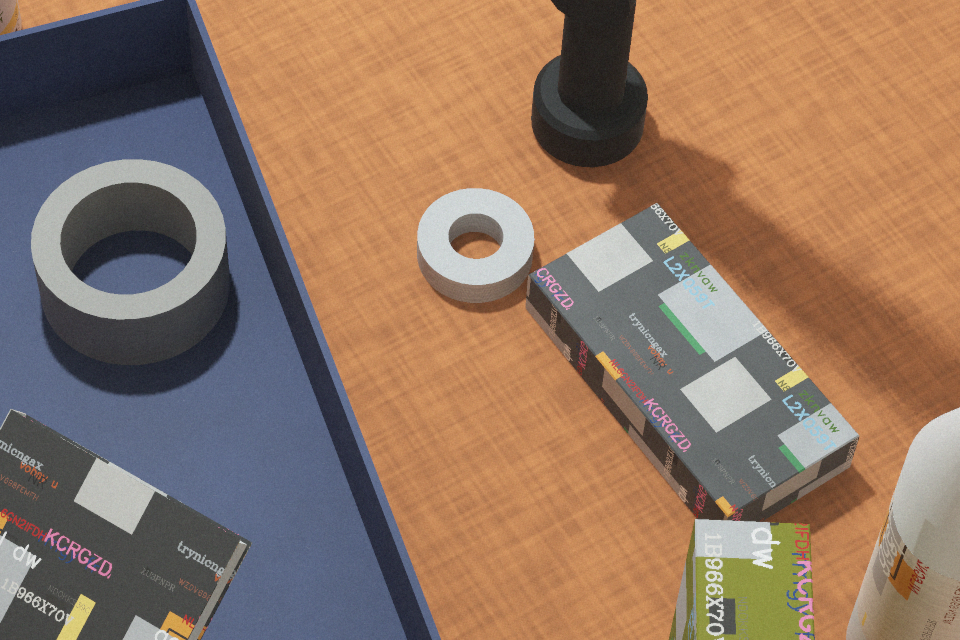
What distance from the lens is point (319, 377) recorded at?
4.661 feet

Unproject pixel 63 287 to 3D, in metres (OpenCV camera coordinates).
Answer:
(-0.230, -0.018, 1.431)

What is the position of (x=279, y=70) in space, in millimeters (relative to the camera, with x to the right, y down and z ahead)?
(-122, -152, 1582)

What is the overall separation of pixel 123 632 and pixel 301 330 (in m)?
0.26

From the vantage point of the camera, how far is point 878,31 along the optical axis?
1.61m

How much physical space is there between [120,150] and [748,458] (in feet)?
1.39

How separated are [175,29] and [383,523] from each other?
36.2 centimetres

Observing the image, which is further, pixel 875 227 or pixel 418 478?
pixel 875 227

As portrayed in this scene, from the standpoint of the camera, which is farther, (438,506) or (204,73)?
(204,73)

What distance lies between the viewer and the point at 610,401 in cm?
145.0

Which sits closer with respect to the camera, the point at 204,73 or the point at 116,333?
the point at 116,333

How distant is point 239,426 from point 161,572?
0.23 meters

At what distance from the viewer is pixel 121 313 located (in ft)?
4.67

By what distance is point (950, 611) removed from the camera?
1268 millimetres

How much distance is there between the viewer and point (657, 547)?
141.4cm

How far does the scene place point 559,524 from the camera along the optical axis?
1.42 metres

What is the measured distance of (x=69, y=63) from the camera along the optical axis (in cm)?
152.9

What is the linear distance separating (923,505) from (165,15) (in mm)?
565

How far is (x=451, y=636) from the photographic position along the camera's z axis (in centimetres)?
138.1

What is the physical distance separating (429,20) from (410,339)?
233 millimetres

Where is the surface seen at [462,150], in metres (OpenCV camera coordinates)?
(-0.010, -0.102, 1.554)
